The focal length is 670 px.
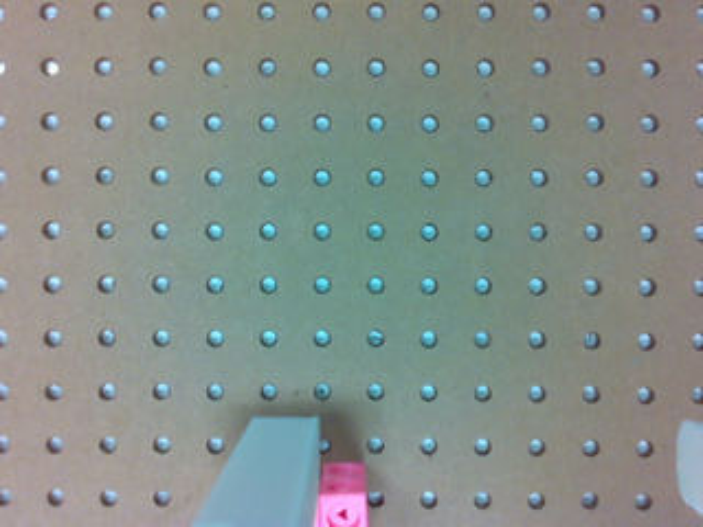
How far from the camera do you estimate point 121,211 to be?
12.50 inches

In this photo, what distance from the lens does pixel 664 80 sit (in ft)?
1.034

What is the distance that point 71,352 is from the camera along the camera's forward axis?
0.320 m

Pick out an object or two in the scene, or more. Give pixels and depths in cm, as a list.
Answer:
- pink block (341, 499): 28.1 cm

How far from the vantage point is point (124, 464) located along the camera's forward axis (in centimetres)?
32.1

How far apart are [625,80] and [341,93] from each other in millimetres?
132

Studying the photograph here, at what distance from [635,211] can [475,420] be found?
0.123 meters

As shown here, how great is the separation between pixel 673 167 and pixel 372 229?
143mm

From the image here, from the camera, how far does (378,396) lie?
321 millimetres

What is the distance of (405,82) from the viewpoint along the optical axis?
1.034 ft

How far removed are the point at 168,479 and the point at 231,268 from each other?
0.343 ft

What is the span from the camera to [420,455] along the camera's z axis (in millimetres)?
320

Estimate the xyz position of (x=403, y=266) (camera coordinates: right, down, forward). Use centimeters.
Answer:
(2.4, 0.2, 31.8)

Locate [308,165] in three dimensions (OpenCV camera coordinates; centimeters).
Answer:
(-2.1, -4.5, 31.6)

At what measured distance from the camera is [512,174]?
31.6 centimetres
